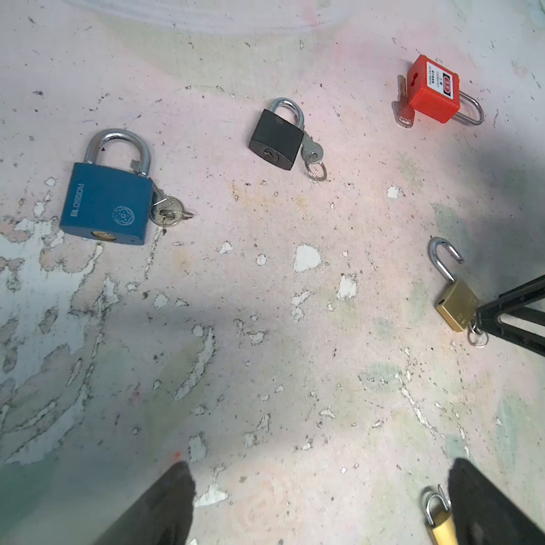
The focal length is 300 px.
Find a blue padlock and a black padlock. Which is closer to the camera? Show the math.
Blue padlock: at (109, 195), depth ≈ 16.1 cm
Black padlock: at (276, 141), depth ≈ 21.0 cm
Compare the depths: 16.1 < 21.0
Answer: blue padlock
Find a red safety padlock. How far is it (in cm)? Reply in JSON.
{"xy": [436, 93], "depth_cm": 27.6}
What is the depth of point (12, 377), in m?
0.14
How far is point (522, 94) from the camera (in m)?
0.37
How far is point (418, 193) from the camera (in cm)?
26.8
